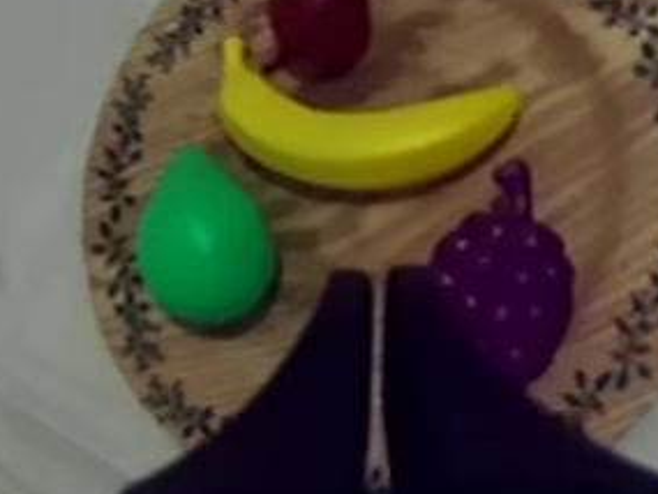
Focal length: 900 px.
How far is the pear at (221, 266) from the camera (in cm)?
41.3
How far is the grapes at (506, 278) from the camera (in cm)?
37.8
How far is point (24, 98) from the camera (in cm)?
51.7
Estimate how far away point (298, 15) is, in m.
0.433
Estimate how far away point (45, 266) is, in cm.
47.5
